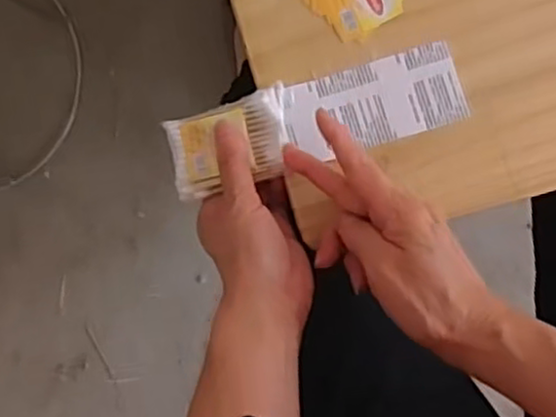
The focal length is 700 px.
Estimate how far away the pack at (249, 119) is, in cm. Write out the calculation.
Endpoints: (173, 162), (285, 128)
True span ≈ 7.6 cm
Span in pixels = √((285 - 173)² + (162 - 128)²) = 117 px
Depth = focal length × true span / span in pixels = 700 × 7.6 / 117 = 45.5 cm
